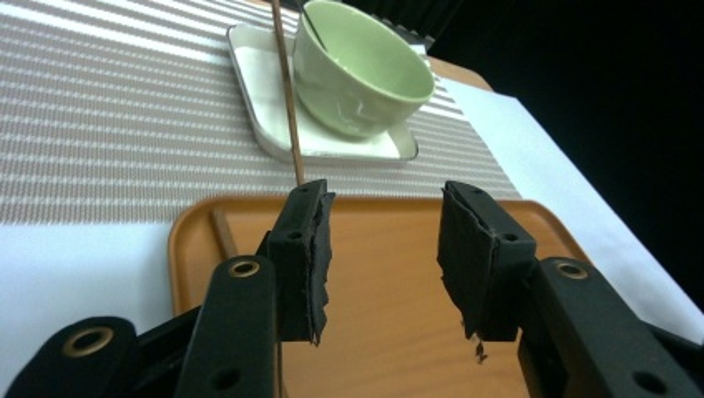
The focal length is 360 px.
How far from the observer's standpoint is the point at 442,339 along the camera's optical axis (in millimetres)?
221

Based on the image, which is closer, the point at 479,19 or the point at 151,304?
the point at 151,304

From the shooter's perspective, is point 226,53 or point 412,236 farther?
point 226,53

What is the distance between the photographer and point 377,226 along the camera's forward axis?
0.255 meters

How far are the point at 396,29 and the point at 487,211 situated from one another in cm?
260.7

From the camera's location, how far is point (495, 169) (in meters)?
0.418

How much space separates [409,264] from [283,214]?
17.5 cm

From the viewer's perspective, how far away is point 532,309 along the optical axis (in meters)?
0.072

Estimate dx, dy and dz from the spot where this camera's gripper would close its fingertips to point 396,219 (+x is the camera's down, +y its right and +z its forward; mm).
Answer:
(8, 23, 155)

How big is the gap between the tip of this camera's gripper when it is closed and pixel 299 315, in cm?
4.3

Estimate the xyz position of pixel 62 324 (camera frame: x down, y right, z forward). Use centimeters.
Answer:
(4.9, -11.3, 14.0)

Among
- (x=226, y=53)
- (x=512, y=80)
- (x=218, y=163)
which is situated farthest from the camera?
(x=512, y=80)

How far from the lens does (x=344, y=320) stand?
0.196 metres

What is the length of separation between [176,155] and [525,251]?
0.202 metres

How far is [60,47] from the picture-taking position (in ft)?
0.726

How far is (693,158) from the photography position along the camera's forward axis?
3.106 ft

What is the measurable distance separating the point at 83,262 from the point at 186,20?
0.767 feet

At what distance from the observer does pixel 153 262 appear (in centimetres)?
17.0

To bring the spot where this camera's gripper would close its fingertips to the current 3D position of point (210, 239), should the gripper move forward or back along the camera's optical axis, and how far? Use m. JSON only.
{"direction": "forward", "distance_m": 0.072}

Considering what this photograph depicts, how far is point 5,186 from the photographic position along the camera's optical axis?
159 mm

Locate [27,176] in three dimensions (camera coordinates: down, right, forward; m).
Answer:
(-0.011, -0.151, 0.166)

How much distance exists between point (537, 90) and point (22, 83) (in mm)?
1457

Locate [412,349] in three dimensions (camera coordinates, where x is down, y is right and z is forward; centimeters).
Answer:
(8.6, 3.5, 20.6)

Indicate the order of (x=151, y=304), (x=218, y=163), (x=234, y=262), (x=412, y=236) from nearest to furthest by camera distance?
1. (x=234, y=262)
2. (x=151, y=304)
3. (x=218, y=163)
4. (x=412, y=236)

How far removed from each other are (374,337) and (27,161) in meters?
0.194

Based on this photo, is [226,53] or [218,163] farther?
[226,53]

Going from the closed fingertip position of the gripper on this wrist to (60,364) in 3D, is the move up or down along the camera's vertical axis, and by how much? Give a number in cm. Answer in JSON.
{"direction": "down", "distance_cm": 1.7}
